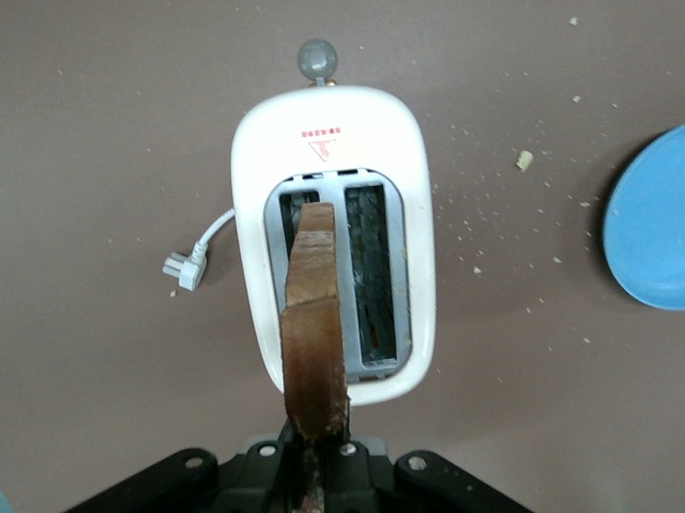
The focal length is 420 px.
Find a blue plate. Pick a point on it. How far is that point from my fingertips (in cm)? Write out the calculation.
Where the fingertips would meet: at (320, 417), depth ≈ 16.4 cm
Blue plate: at (645, 211), depth ≈ 43.3 cm
Ahead = object depth − fingertip depth = 43.3 − 16.4 = 26.9 cm
Right of the fingertips ≈ 32.6 cm
Down from the fingertips ≈ -11.5 cm
Distance = √(ahead² + right² + down²) = √(26.9² + 32.6² + (-11.5)²) = 43.8 cm
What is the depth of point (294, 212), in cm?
27.5
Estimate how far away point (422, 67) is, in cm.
39.1
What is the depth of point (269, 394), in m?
0.478
